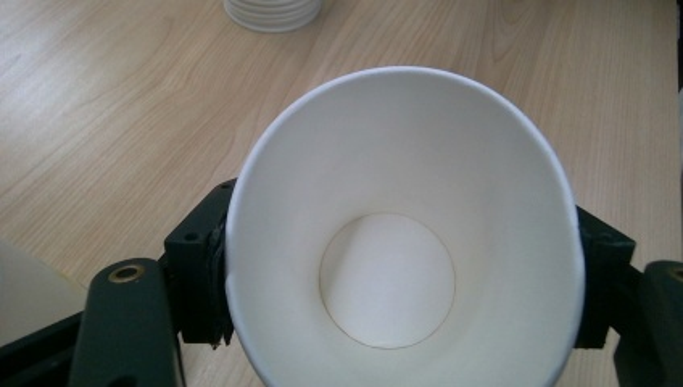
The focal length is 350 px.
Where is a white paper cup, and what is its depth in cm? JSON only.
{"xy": [405, 284], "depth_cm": 12.2}
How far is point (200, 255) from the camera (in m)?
0.069
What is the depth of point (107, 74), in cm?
21.8
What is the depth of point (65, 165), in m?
0.188
